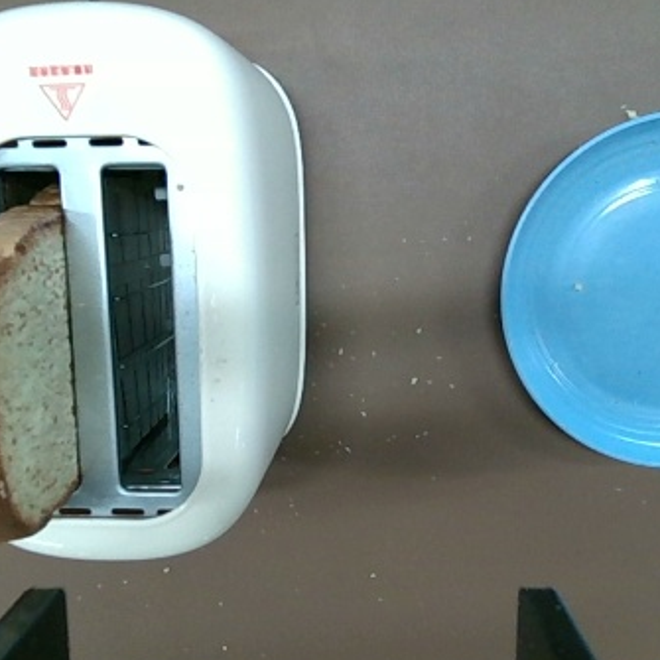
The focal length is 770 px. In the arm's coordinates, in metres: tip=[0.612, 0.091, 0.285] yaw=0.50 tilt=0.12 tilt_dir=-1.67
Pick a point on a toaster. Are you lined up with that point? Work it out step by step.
Toaster: pixel (227, 229)
Going straight down, the gripper lands at: (359, 329)
Gap right in the image ≈ -0.041 m
Gap up in the image ≈ 0.071 m
Image right, in the arm's axes = (cos(yaw), sin(yaw)) = (cos(0.50), sin(0.50)) = (0.878, 0.479)
Image up, in the arm's axes = (-sin(yaw), cos(yaw)) = (-0.479, 0.878)
Move = gap right × image right + gap up × image up = -0.041 × (0.878, 0.479) + 0.071 × (-0.479, 0.878) = (-0.070, 0.043) m
Goal = tip + move = (0.612, 0.091) + (-0.070, 0.043) = (0.542, 0.134) m
Length of the move = √((-0.070)² + 0.043²) = 0.082 m
Lined up (within 0.02 m)? 0.082 ≥ 0.02, so no
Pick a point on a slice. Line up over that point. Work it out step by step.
Slice: pixel (4, 377)
Going straight down, the gripper lands at: (359, 329)
Gap right in the image ≈ -0.099 m
Gap up in the image ≈ 0.031 m (as if seen from straight overhead; perspective puts the point's pixel below the landing spot)
Image right, in the arm's axes = (cos(yaw), sin(yaw)) = (cos(0.50), sin(0.50)) = (0.878, 0.479)
Image up, in the arm's axes = (-sin(yaw), cos(yaw)) = (-0.479, 0.878)
Move = gap right × image right + gap up × image up = -0.099 × (0.878, 0.479) + 0.031 × (-0.479, 0.878) = (-0.102, -0.020) m
Goal = tip + move = (0.612, 0.091) + (-0.102, -0.020) = (0.510, 0.071) m
Length of the move = √((-0.102)² + (-0.020)²) = 0.104 m
Already lined up (within 0.02 m)? 0.104 ≥ 0.02, so no
